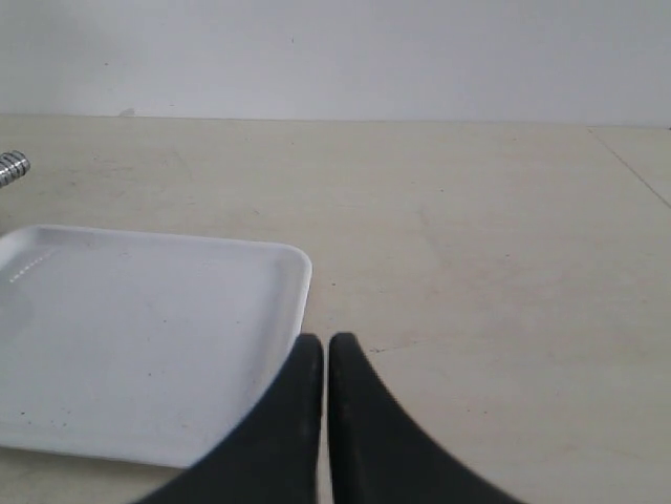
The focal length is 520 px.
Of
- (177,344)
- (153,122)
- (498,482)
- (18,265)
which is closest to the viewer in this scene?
(498,482)

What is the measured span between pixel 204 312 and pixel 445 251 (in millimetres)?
202

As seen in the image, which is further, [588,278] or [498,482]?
[588,278]

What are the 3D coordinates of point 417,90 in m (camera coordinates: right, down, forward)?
(0.105, -0.173, 0.649)

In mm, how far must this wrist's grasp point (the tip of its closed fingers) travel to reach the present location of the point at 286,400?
36

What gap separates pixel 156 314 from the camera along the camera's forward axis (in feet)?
1.21

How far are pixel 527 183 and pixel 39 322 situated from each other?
0.46 m

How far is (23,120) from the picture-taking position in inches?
25.45

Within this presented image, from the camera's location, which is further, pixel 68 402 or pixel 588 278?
pixel 588 278

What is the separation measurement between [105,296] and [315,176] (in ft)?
0.80

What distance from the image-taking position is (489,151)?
0.61 meters

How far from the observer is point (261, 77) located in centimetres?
63.7

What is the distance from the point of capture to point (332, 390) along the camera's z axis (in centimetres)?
9.3

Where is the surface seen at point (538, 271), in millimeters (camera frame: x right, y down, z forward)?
(164, 34, 417)

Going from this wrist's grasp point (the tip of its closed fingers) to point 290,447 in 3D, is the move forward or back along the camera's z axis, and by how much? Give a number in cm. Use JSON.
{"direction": "back", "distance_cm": 4.8}

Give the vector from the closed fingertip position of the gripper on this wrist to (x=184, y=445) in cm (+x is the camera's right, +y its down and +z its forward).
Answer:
(-8.1, 8.6, 16.3)

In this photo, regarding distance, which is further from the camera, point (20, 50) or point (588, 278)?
point (20, 50)

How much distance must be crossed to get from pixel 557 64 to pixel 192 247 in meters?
0.48

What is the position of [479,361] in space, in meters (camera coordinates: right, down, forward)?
(0.095, 0.086, 0.337)

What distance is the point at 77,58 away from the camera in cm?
62.2

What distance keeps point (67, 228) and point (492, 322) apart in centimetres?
35.2

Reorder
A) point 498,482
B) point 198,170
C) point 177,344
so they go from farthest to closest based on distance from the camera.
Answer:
1. point 198,170
2. point 177,344
3. point 498,482

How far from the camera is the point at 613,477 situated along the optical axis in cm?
27.3

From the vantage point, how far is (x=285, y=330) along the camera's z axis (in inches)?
14.05

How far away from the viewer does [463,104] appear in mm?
660

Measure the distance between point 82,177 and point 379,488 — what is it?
541 millimetres

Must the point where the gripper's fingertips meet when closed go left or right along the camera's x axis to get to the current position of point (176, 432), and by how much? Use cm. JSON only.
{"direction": "left", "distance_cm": 8.7}
